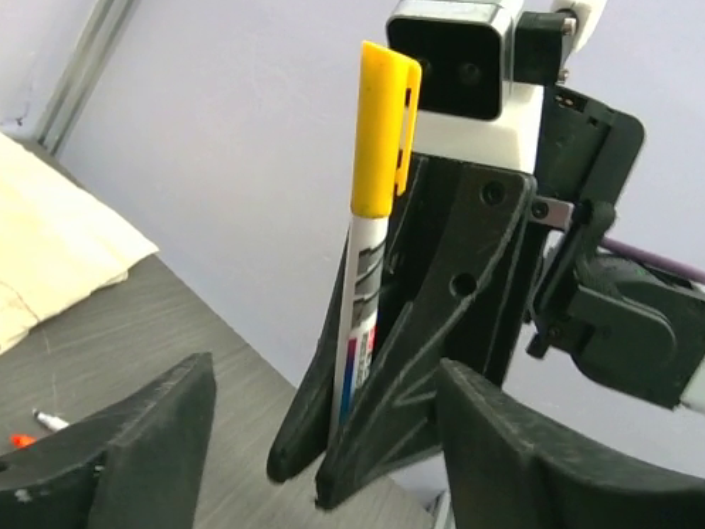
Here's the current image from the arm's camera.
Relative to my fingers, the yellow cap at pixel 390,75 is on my right.
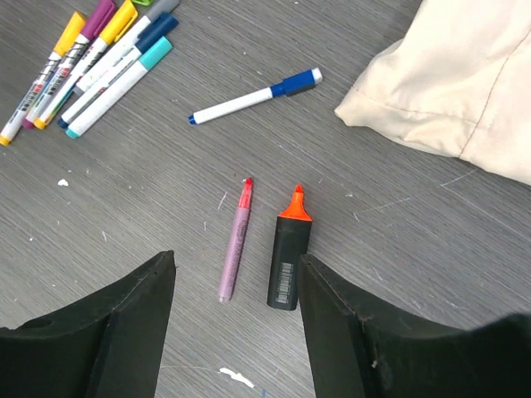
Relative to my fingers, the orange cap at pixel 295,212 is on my right.
